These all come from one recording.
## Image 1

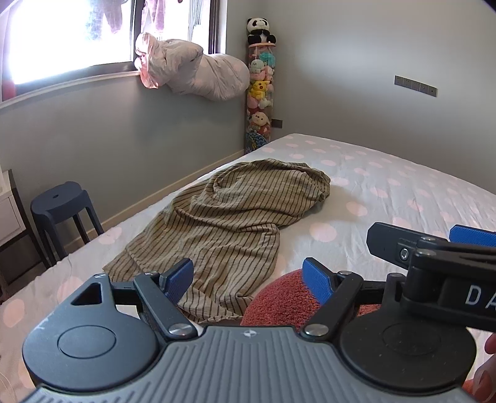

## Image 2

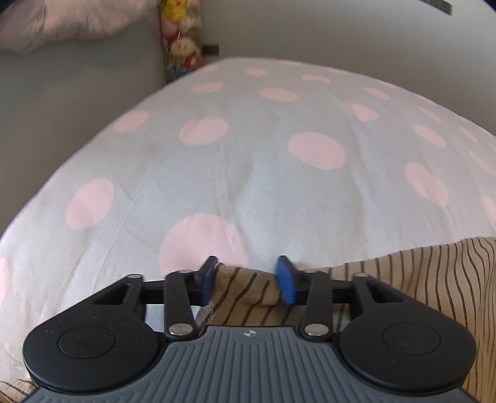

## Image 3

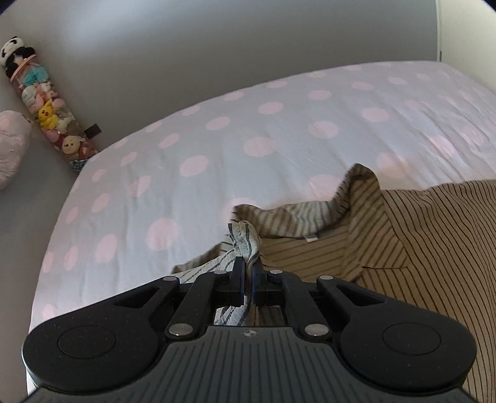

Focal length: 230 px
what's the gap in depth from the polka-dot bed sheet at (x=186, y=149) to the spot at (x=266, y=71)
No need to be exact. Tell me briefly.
About 0.77 meters.

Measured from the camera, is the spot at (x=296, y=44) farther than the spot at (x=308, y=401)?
Yes

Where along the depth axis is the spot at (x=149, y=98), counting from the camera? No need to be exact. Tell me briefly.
About 1.33 meters.

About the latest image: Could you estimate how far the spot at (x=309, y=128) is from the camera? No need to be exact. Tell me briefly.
About 0.47 meters from the camera.

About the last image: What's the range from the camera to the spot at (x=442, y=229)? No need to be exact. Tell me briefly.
Roughly 0.25 meters from the viewpoint.

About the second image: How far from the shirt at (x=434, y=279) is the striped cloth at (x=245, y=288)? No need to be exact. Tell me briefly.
0.15 meters or so.

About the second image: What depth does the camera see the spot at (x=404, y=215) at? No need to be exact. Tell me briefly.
0.19 meters.

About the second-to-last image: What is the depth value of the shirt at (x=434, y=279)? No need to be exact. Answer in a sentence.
I'd estimate 0.13 meters.

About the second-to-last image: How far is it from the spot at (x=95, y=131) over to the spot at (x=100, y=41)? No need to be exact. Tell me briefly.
Approximately 0.49 meters.

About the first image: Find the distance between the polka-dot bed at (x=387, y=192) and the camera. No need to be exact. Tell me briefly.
Roughly 0.76 meters from the viewpoint.

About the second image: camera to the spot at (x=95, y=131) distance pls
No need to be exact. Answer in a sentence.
It's 0.98 meters away.

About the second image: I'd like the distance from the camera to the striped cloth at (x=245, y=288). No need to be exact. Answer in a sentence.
The striped cloth at (x=245, y=288) sits about 0.13 meters away.

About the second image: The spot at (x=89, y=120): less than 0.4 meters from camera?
No

